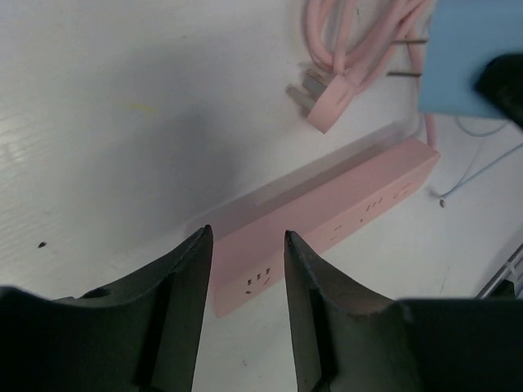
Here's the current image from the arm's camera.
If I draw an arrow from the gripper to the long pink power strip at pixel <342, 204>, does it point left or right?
right

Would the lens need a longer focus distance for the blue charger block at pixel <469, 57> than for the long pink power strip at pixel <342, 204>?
no

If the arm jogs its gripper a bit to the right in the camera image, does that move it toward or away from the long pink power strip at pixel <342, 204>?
toward

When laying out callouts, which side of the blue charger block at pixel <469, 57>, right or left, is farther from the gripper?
right

